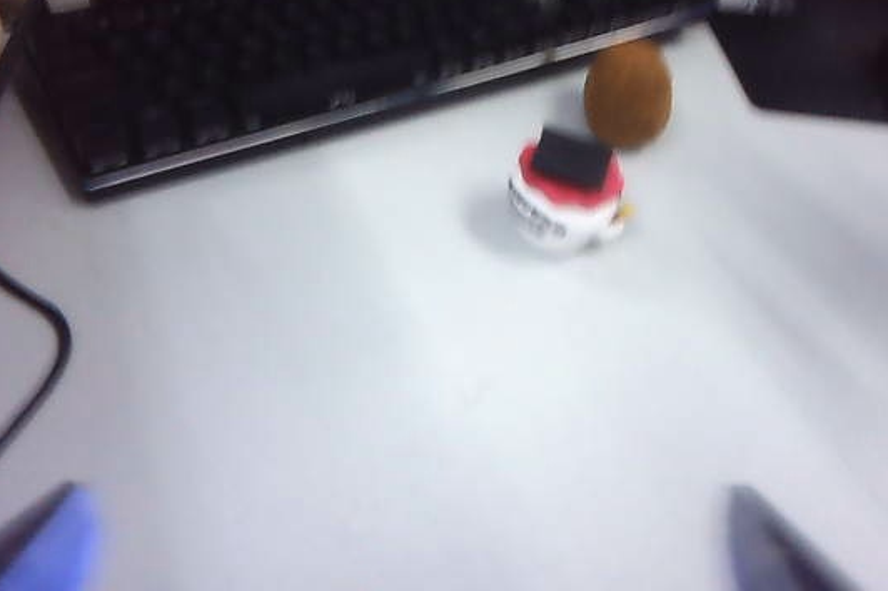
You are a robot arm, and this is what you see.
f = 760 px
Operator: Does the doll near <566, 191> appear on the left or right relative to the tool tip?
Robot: right
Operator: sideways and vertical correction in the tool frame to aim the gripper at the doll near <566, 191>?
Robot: 4.7 cm right, 8.6 cm down
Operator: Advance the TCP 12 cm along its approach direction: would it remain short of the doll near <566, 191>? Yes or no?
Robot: Yes
